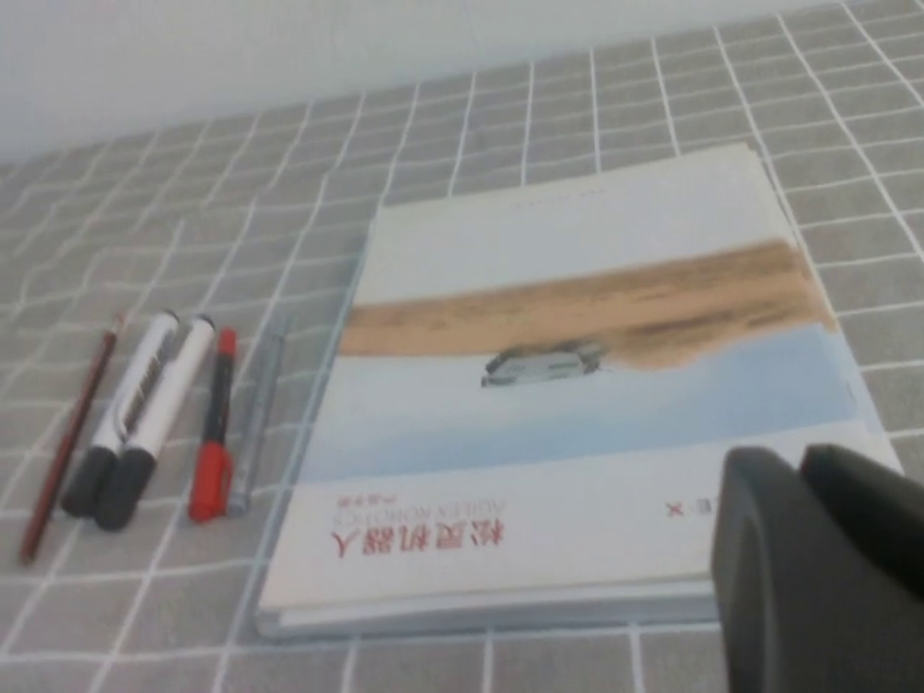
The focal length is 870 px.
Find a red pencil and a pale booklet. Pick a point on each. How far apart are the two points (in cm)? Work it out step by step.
Red pencil: at (36, 526), depth ≈ 39.0 cm
Pale booklet: at (559, 354), depth ≈ 37.3 cm
Difference across the image ≈ 24.2 cm
Depth difference = 39.0 - 37.3 = 1.7 cm
Total distance = sqrt(difference across the image^2 + depth difference^2) = sqrt(24.2^2 + 1.7^2) = 24.3 cm
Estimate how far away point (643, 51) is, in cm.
68.9
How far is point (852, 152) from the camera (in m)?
0.488
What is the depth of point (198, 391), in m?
0.450
